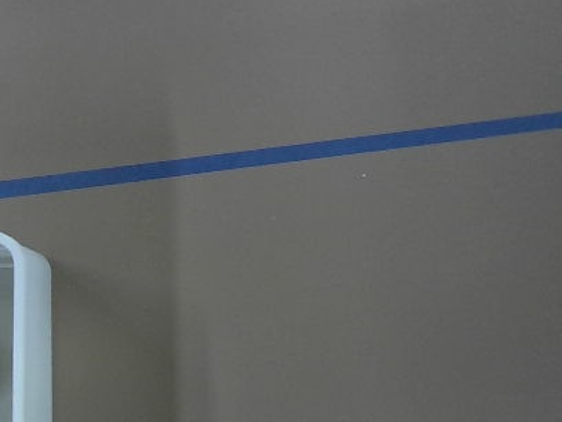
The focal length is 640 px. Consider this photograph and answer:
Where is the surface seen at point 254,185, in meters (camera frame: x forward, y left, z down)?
(0.376, 0.016, -0.015)

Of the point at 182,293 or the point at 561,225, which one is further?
the point at 561,225

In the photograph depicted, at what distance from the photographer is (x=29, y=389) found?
0.27 metres

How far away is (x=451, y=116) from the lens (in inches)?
15.67

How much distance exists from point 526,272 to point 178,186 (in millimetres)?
215

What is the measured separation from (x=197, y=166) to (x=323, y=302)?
108 mm

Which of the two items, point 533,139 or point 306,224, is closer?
point 306,224

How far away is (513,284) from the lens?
398 mm

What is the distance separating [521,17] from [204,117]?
0.21 m

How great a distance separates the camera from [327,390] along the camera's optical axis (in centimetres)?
37.6

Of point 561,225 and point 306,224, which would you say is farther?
point 561,225

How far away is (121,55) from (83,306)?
147 mm

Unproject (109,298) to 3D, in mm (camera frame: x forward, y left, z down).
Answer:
(359, 98, 50)

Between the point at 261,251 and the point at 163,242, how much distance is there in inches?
2.25

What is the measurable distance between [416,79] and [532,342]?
0.17 meters

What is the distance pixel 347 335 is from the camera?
0.38 metres

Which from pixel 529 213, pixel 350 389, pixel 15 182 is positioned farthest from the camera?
pixel 529 213

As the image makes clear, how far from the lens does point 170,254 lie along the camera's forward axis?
1.201ft

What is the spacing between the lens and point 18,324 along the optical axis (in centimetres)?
25.9

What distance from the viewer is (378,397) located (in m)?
0.38

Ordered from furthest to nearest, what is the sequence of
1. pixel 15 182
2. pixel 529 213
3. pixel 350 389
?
1. pixel 529 213
2. pixel 350 389
3. pixel 15 182

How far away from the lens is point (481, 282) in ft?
1.29

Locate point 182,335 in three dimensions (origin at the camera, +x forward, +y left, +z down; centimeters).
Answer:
(36.4, 5.6, 7.2)
